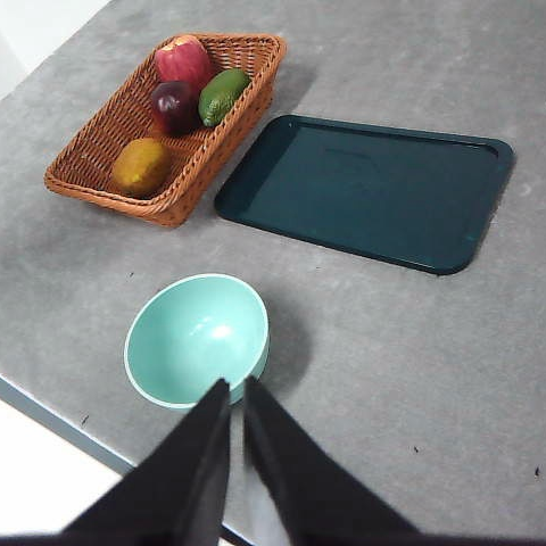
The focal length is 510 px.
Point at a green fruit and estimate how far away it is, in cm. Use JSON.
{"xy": [223, 90], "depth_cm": 58.5}
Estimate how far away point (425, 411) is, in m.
0.372
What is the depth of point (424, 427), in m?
0.366
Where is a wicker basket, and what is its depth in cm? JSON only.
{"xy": [77, 173], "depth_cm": 61.1}
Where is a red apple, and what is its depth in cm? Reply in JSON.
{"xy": [181, 61], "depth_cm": 62.7}
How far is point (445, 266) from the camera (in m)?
0.431
